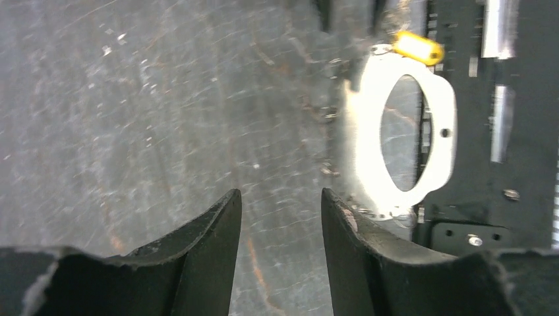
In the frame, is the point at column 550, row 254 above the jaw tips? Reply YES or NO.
NO
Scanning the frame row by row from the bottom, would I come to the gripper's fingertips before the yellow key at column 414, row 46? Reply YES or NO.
YES
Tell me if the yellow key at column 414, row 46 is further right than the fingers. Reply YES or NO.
YES
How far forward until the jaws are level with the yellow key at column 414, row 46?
around 17.4cm
